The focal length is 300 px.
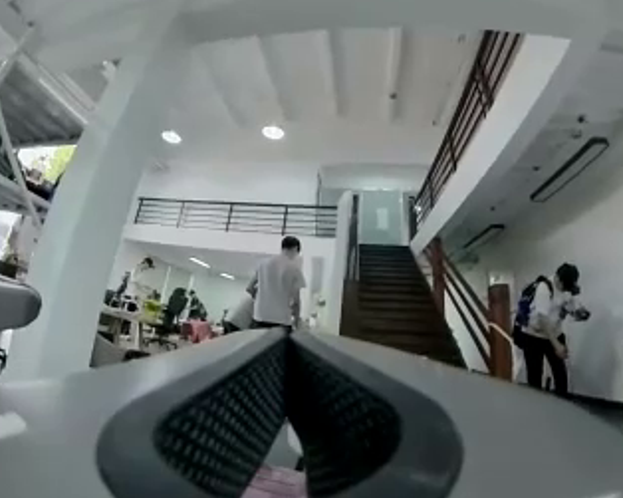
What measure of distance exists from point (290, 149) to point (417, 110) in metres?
3.293

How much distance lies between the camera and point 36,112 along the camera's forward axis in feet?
3.274

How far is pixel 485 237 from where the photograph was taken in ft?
13.989

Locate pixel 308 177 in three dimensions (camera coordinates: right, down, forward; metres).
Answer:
(-0.062, -1.683, 6.900)

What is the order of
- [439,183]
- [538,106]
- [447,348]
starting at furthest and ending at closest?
[439,183], [447,348], [538,106]

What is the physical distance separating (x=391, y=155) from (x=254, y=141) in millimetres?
3482

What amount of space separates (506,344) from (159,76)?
3.228 metres

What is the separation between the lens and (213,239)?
259.33 inches

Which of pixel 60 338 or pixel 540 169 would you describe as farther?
pixel 540 169

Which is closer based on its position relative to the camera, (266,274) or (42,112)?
(42,112)

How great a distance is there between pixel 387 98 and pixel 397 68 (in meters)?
0.873

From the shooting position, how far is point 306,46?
4895 millimetres

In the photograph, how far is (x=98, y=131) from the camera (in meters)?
1.032

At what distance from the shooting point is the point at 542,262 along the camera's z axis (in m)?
3.477

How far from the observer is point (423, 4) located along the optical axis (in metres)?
1.114

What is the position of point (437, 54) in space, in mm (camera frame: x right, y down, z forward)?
(2549, -3685, 4791)

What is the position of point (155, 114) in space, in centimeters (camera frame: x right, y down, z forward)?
(-77.2, -63.9, 124.7)

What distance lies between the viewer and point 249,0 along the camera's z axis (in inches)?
46.56

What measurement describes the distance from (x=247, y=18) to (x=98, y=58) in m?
1.169

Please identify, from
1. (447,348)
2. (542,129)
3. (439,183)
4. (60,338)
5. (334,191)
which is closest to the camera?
(60,338)

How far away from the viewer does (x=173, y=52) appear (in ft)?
4.172

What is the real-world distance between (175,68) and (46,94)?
27.01 inches

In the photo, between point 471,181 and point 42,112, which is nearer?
point 42,112
